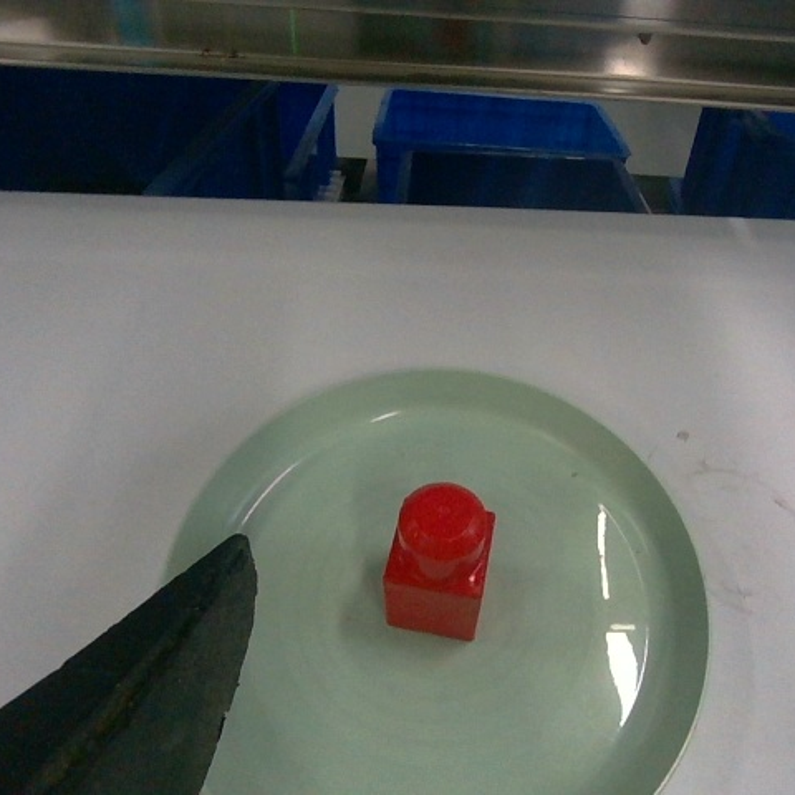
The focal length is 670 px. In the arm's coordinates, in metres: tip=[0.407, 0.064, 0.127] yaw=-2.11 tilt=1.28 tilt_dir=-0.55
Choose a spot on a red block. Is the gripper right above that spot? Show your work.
Red block: pixel (439, 562)
Spot straight below the gripper: (478, 792)
Gap right in the picture ≈ -0.015 m
Gap up in the picture ≈ 0.048 m
Picture right, in the arm's axes = (cos(yaw), sin(yaw)) = (cos(-2.11), sin(-2.11)) = (-0.513, -0.858)
Picture up, in the arm's axes = (-sin(yaw), cos(yaw)) = (0.858, -0.513)
Move = gap right * picture right + gap up * picture up = -0.015 * (-0.513, -0.858) + 0.048 * (0.858, -0.513) = (0.049, -0.012) m
Goal = tip + move = (0.407, 0.064) + (0.049, -0.012) = (0.456, 0.052) m
Distance to move = sqrt(0.049^2 + (-0.012)^2) = 0.050 m
Lined up (within 0.02 m)? 0.050 >= 0.02, so no
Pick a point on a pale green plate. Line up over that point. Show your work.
Pale green plate: pixel (608, 466)
Spot straight below the gripper: (478, 792)
Gap right in the picture ≈ 0.051 m
Gap up in the picture ≈ 0.118 m
Picture right, in the arm's axes = (cos(yaw), sin(yaw)) = (cos(-2.11), sin(-2.11)) = (-0.513, -0.858)
Picture up, in the arm's axes = (-sin(yaw), cos(yaw)) = (0.858, -0.513)
Move = gap right * picture right + gap up * picture up = 0.051 * (-0.513, -0.858) + 0.118 * (0.858, -0.513) = (0.075, -0.104) m
Goal = tip + move = (0.407, 0.064) + (0.075, -0.104) = (0.482, -0.040) m
Distance to move = sqrt(0.075^2 + (-0.104)^2) = 0.128 m
Lined up to begin with (within 0.02 m)? 0.128 >= 0.02, so no
